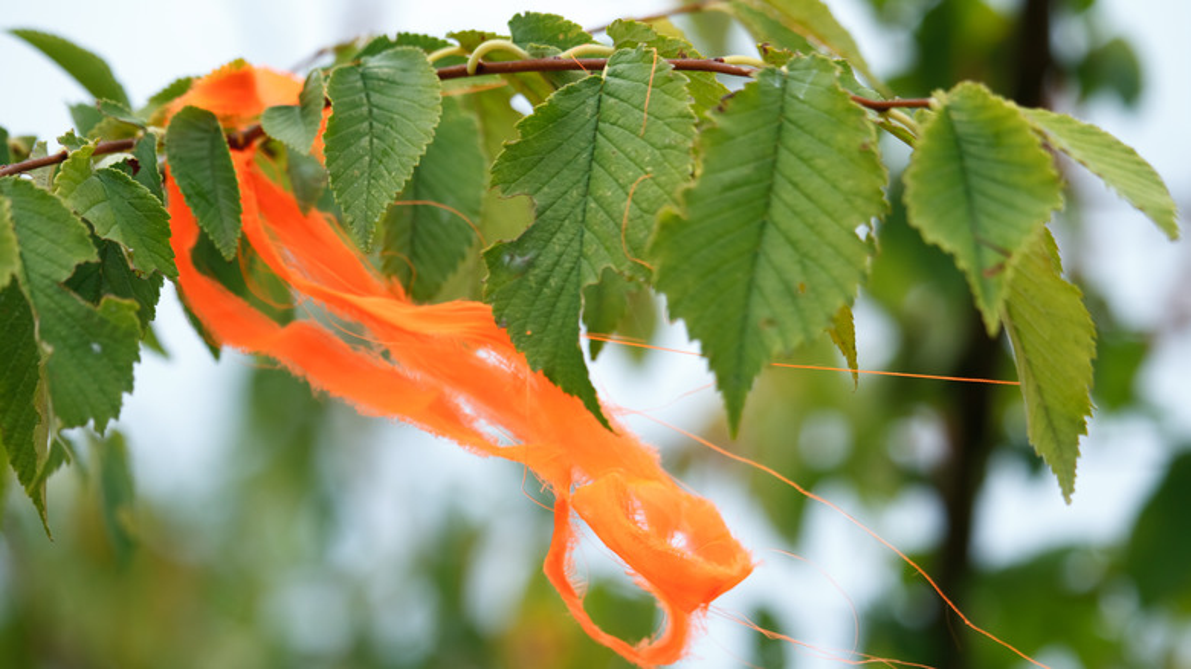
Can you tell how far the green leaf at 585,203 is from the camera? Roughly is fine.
0.33 meters
